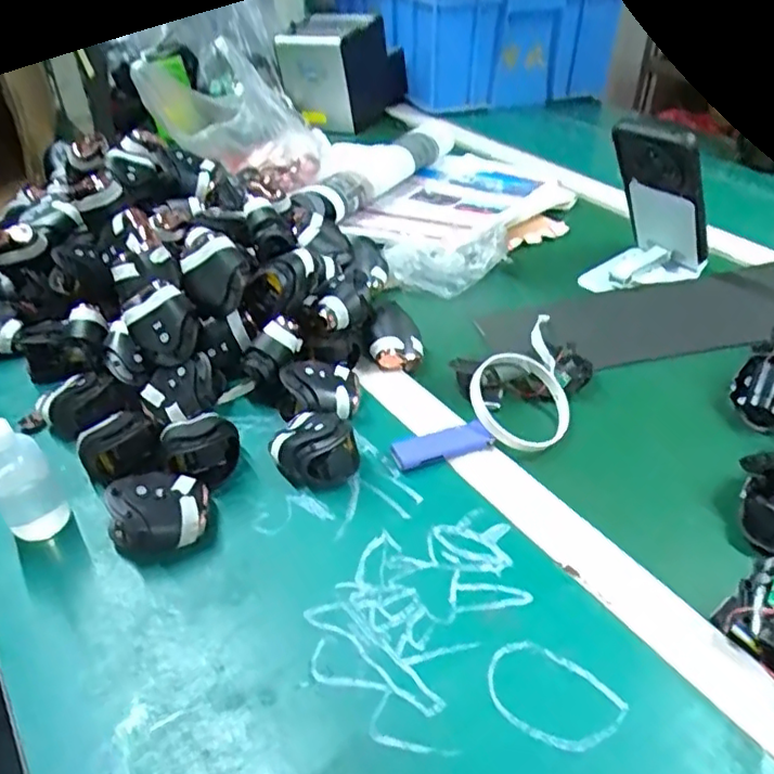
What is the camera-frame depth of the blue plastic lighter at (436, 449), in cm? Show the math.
Edge pixels: (393, 458), (488, 431)
Real span parallel to the image plane ≈ 7.2 cm
Span in the image = √((488 − 393)² + (458 − 431)²) = 99 px
Focal length ≈ 660 px
Distance = focal length × real span ÷ span in the image = 660 × 7.2 ÷ 99 = 48.0 cm
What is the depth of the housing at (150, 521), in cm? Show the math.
Edge pixels: (104, 504), (210, 504)
Real span parallel to the image plane ≈ 6.9 cm
Span in the image = 210 − 104 = 106 px
Distance = focal length × real span ÷ span in the image = 660 × 6.9 ÷ 106 = 43.0 cm
